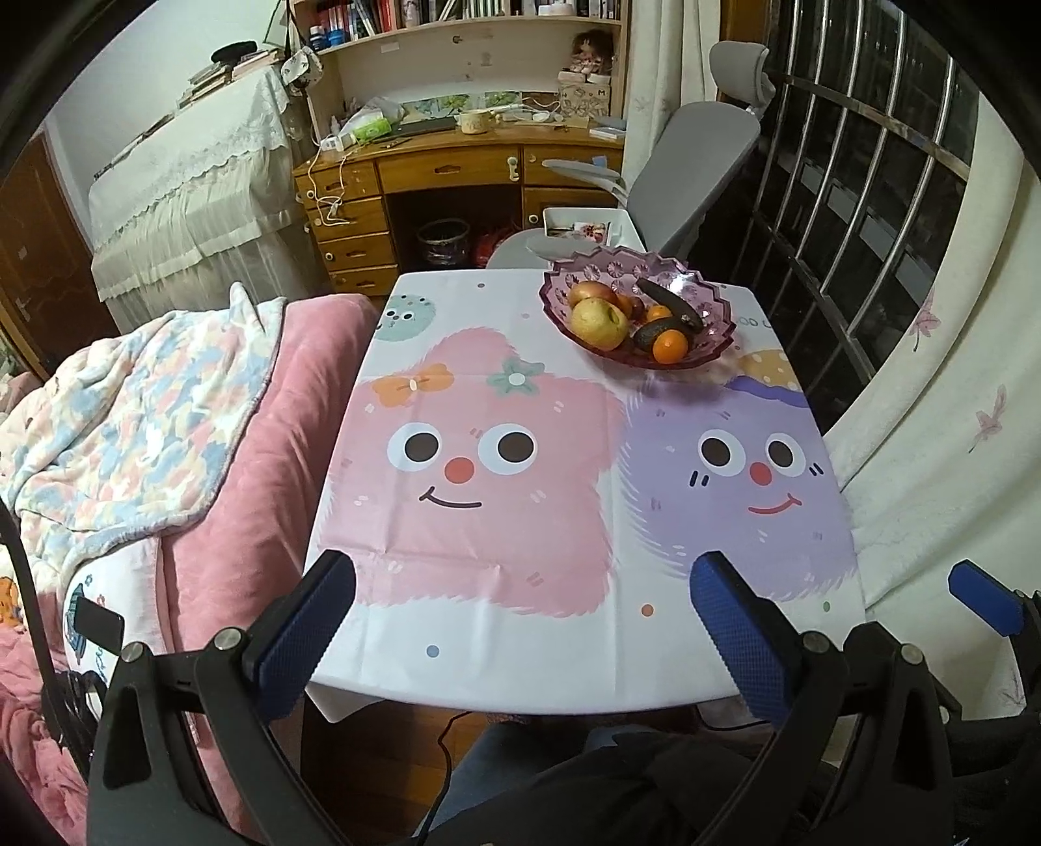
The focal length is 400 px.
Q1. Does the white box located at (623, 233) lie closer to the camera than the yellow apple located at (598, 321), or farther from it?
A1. Farther.

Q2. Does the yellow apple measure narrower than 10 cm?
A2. Yes.

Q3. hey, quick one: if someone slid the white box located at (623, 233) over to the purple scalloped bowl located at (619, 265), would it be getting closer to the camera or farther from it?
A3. Closer.

